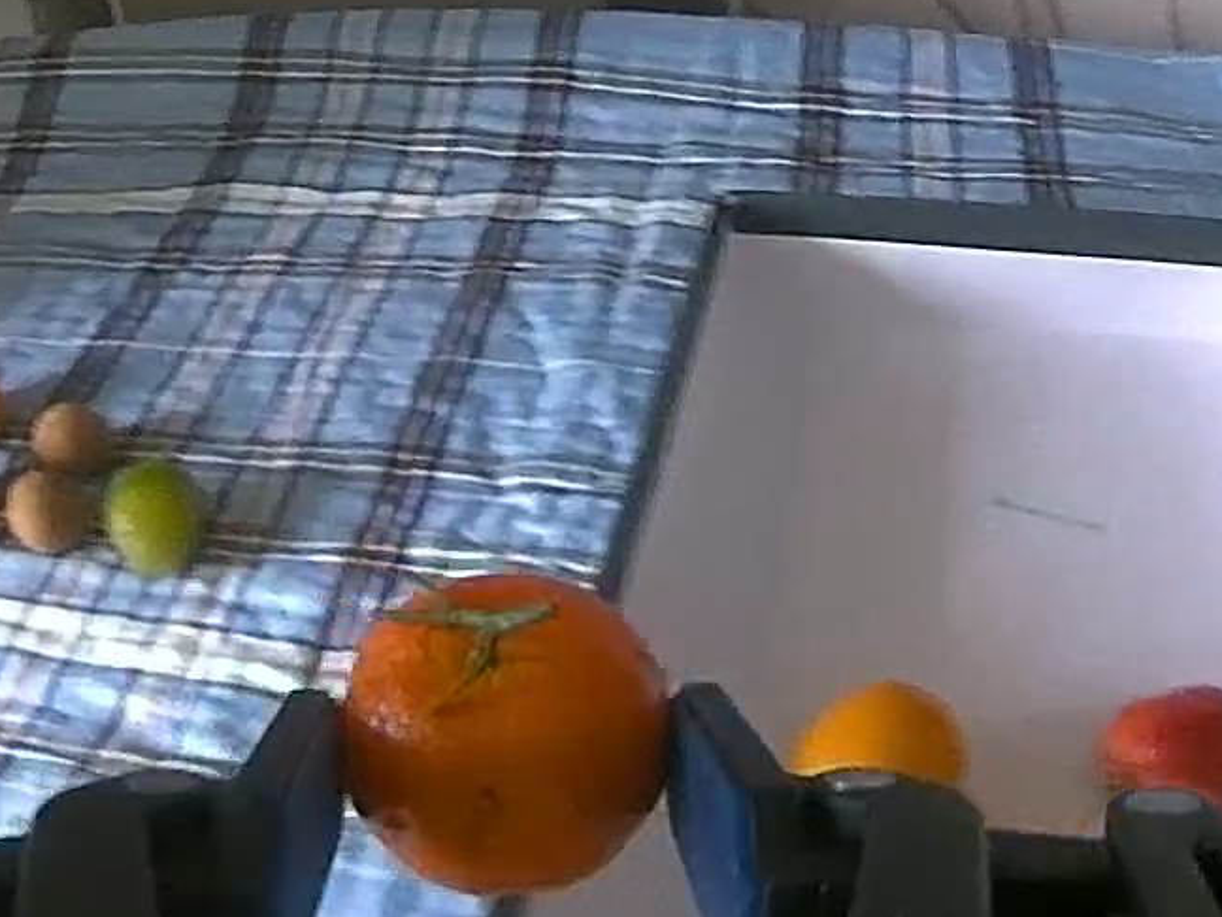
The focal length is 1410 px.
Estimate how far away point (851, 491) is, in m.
0.366
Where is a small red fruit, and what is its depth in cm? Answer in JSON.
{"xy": [1190, 738], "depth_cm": 24.8}
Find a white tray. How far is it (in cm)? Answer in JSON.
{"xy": [1002, 457], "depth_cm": 36.7}
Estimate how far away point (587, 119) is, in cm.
54.6
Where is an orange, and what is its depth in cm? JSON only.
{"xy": [510, 721], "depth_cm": 13.2}
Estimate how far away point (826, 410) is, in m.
0.394
